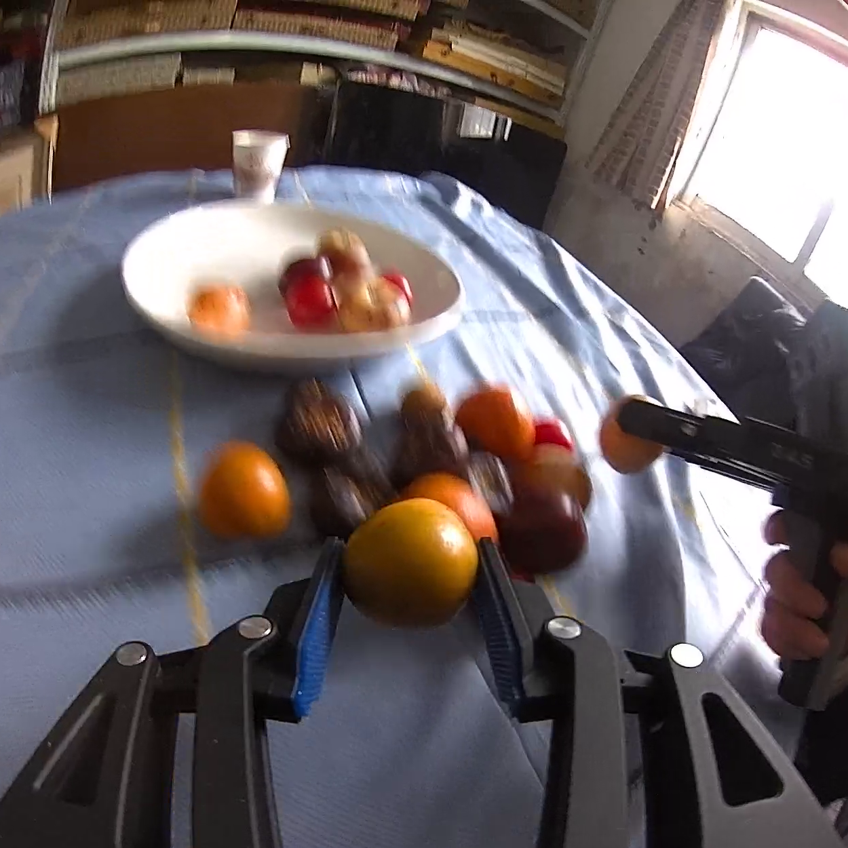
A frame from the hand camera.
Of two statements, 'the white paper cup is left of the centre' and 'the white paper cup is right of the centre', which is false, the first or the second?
The second.
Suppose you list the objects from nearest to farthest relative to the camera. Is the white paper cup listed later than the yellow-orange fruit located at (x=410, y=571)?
Yes.
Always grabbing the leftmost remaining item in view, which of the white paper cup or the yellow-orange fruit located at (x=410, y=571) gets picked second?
The yellow-orange fruit.
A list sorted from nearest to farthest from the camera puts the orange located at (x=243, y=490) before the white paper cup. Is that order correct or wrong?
Correct.
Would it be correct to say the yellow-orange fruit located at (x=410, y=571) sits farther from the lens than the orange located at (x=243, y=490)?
No.
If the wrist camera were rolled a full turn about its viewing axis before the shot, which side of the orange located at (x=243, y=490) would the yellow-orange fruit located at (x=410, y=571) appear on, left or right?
Right.
